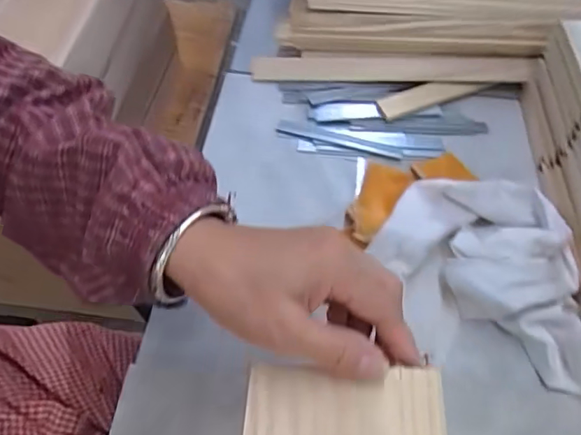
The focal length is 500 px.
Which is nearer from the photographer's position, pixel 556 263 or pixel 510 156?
pixel 556 263

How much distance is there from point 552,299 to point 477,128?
0.600 feet

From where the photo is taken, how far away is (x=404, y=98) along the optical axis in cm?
45.4

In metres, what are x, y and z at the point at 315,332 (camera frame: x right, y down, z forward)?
(0.013, 0.056, 0.249)

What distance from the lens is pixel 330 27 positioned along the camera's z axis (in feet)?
1.50

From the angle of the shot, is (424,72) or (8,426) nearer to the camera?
(8,426)

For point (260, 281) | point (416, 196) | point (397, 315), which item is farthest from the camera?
point (416, 196)

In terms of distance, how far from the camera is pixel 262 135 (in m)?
0.45

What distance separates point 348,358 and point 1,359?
27.7cm

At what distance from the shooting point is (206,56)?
88.6 cm

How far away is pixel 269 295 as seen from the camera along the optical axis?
24.6cm

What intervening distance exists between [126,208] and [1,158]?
0.08 m

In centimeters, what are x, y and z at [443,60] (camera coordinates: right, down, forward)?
(14.6, -15.0, 45.4)

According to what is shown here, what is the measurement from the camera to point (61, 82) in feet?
0.96

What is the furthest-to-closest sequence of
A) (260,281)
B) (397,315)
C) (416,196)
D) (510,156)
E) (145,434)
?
(510,156)
(416,196)
(145,434)
(397,315)
(260,281)

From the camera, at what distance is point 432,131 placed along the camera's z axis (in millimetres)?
445

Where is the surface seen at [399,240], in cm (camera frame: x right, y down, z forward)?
(7.7, 1.6, 34.9)

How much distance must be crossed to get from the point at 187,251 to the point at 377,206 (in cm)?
17.6

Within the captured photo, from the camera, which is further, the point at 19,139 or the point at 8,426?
the point at 8,426

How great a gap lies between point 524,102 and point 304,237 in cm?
30.5

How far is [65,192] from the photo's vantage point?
27.7 cm

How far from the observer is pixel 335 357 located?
0.25 meters

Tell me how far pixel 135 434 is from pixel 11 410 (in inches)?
3.68
